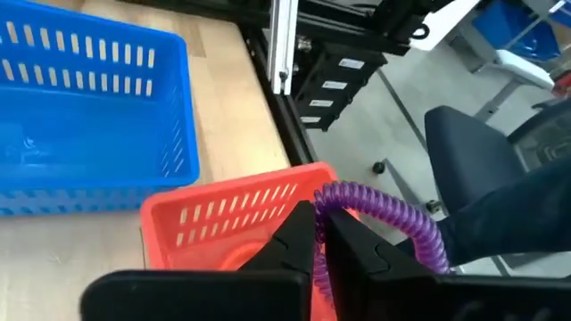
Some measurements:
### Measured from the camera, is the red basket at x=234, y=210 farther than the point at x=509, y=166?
Nope

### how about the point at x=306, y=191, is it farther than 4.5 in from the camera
Yep

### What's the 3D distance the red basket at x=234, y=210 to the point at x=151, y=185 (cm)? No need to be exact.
5 cm

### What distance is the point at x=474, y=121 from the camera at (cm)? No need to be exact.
110 cm

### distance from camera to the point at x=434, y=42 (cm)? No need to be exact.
280 cm

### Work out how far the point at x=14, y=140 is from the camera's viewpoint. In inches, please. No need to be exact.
7 in

